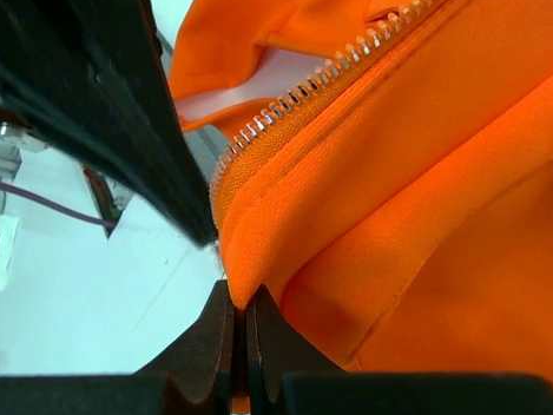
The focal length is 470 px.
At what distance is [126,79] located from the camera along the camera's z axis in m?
0.123

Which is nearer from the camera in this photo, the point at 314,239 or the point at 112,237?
the point at 314,239

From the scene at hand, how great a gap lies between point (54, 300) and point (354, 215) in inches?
22.70

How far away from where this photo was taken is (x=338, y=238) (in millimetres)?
152

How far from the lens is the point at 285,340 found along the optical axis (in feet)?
0.308

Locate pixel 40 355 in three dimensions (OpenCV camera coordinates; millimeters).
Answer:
(-322, 202, 606)

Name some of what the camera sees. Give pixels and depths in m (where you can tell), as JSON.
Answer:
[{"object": "zipper teeth", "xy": [360, 48]}, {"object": "orange hem", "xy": [336, 278], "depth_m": 0.153}]

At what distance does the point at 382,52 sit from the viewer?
0.391 feet

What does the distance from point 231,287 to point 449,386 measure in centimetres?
9.0

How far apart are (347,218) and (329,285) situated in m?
0.024

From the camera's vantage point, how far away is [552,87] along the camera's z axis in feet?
0.515

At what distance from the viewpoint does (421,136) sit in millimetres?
142

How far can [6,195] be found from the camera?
0.830 meters

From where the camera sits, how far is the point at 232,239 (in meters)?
0.119

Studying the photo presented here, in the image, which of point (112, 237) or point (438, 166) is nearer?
point (438, 166)

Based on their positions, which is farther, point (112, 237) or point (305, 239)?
point (112, 237)

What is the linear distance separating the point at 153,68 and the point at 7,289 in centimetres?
76.0

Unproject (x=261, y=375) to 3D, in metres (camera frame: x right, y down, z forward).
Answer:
(-0.003, 0.028, 0.075)
